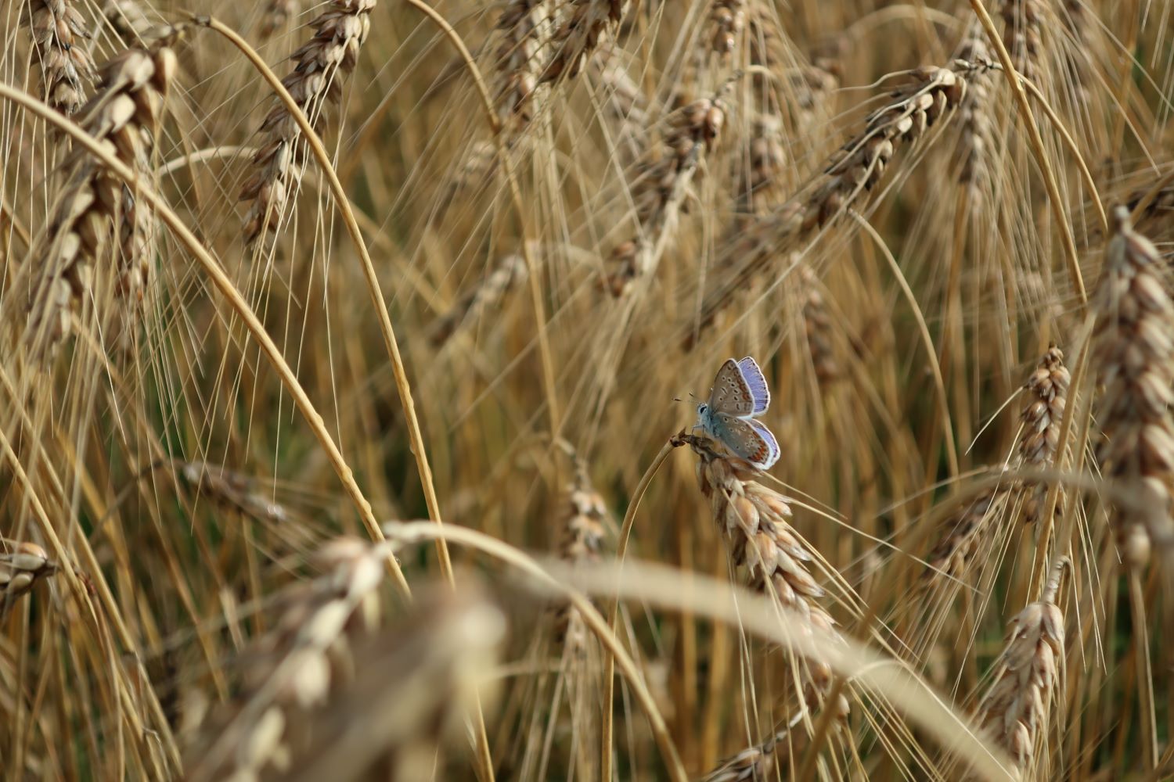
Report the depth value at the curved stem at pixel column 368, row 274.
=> 0.336 m
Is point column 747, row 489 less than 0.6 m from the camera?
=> Yep
